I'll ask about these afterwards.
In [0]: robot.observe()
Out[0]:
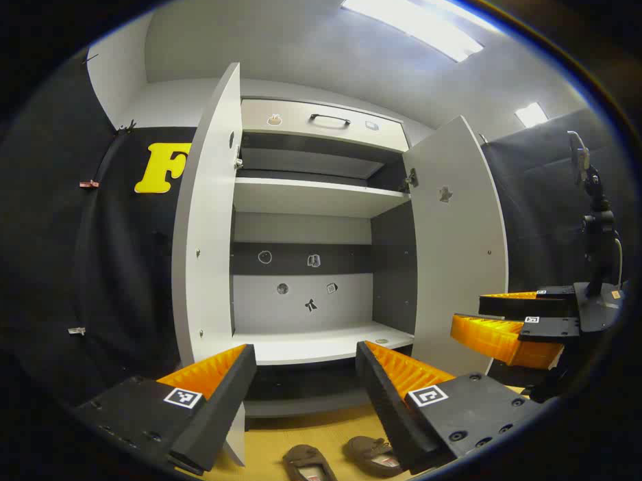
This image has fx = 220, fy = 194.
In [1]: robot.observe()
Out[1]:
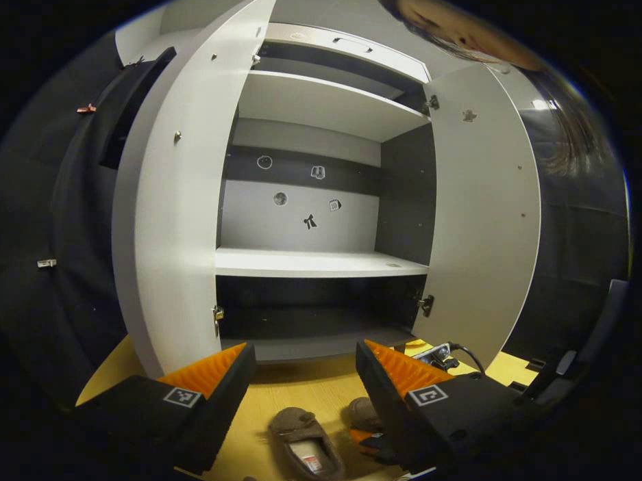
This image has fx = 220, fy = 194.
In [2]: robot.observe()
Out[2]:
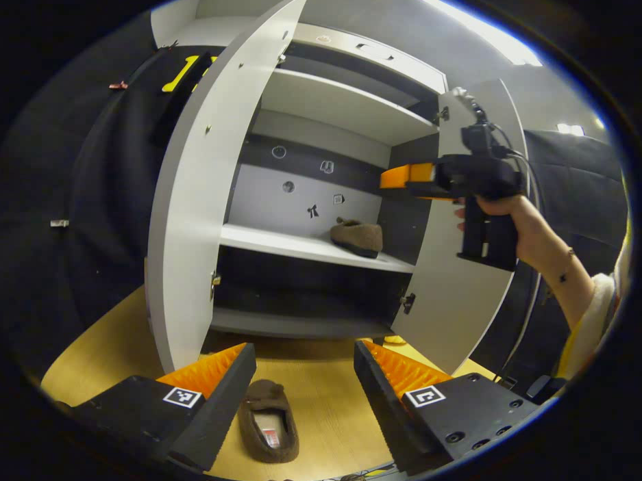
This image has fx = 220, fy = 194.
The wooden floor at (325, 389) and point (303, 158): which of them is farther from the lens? point (303, 158)
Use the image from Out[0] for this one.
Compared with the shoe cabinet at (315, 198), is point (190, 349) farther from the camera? nope
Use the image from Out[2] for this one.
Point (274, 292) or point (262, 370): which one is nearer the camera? point (262, 370)
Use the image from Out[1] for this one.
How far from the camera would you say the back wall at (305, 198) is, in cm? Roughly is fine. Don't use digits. sixty-four centimetres
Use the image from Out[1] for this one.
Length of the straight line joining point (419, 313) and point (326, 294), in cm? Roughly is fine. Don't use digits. thirty centimetres
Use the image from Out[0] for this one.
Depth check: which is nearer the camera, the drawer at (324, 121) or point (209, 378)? point (209, 378)
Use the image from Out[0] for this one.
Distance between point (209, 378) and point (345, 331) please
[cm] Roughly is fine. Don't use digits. sixty-three centimetres
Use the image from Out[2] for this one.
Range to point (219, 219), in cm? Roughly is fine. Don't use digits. thirty-five centimetres
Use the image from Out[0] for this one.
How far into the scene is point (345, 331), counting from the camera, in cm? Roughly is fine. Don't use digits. sixty-five centimetres
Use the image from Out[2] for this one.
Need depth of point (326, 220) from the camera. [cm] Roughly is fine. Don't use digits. seventy-three centimetres
